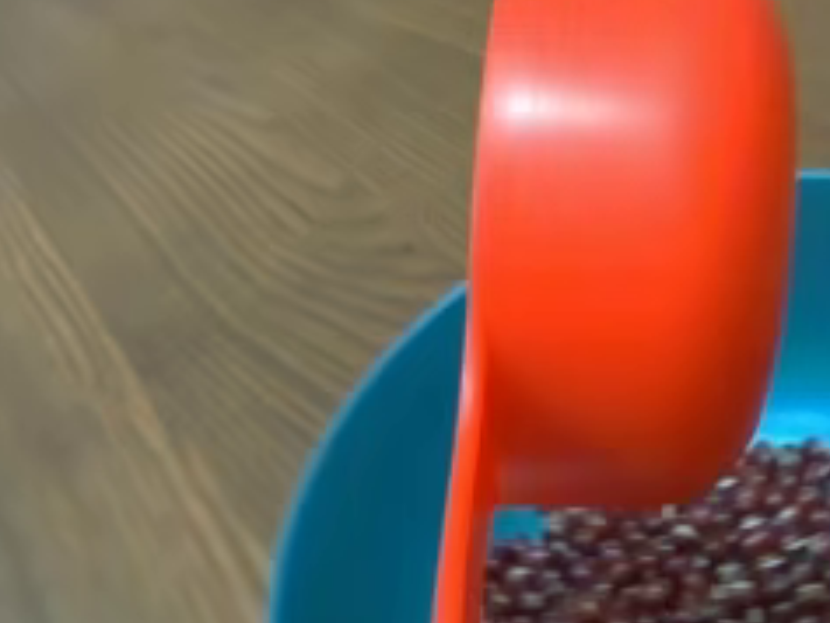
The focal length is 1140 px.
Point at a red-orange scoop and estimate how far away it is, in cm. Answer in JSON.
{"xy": [639, 103], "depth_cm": 9.9}
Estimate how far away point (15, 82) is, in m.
0.72
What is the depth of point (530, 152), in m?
0.10
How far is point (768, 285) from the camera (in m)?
0.10
